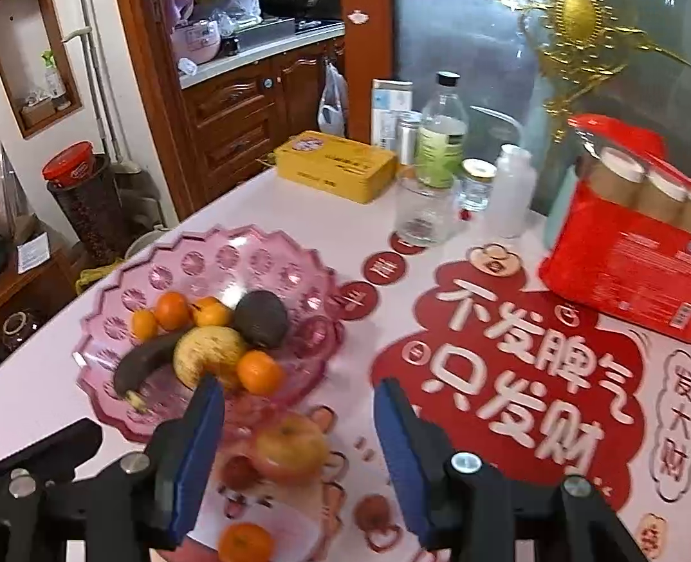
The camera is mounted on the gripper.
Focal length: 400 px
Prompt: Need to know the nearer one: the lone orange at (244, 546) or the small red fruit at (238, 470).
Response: Going with the lone orange.

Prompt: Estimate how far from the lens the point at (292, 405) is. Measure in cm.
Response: Estimated at 29.8 cm.

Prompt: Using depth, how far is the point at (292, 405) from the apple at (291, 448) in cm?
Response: Close to 3.4 cm.

